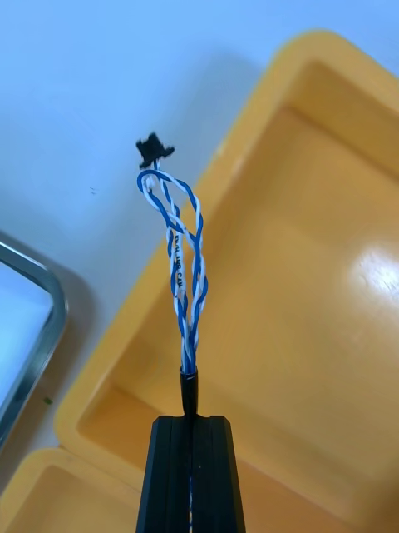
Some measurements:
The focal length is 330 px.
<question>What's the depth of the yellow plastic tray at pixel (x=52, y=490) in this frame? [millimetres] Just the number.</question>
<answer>308</answer>
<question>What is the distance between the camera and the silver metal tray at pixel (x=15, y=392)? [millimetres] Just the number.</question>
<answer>261</answer>
